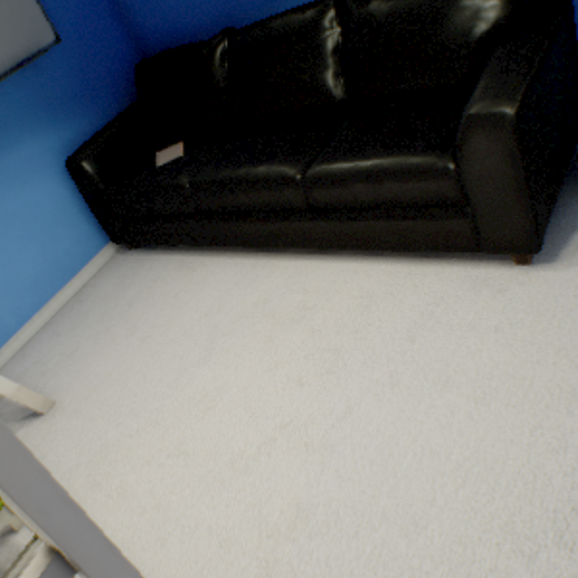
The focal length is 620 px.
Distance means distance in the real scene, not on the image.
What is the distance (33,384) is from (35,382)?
0.01m

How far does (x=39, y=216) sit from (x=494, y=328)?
2.46 metres

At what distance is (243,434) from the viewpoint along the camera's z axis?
2.27 meters

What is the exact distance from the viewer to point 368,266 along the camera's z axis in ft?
9.13

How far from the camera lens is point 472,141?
2114mm

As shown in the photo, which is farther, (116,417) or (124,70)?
(124,70)

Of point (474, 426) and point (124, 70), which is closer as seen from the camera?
point (474, 426)

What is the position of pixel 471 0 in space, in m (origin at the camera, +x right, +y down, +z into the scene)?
(0.69, -1.12, 2.42)

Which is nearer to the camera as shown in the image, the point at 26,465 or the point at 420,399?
the point at 26,465

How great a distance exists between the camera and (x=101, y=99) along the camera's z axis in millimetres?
3646

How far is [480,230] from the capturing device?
2362 mm

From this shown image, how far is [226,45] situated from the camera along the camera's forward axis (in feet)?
10.5

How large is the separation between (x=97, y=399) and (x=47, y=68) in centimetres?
192

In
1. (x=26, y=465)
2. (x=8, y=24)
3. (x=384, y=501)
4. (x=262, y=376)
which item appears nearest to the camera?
(x=26, y=465)

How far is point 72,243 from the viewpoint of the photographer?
355 cm

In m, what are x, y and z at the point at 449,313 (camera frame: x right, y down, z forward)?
(0.59, 0.08, 2.39)

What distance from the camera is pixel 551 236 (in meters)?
2.53

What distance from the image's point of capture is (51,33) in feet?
10.9

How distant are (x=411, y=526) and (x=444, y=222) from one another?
114 centimetres

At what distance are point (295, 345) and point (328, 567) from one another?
945 millimetres

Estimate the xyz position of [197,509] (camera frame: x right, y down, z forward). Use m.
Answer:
(-0.32, 0.74, 2.08)

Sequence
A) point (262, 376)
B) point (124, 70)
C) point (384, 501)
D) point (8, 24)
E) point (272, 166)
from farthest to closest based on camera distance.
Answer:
point (124, 70) → point (8, 24) → point (272, 166) → point (262, 376) → point (384, 501)

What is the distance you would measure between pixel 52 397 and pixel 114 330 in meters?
0.46
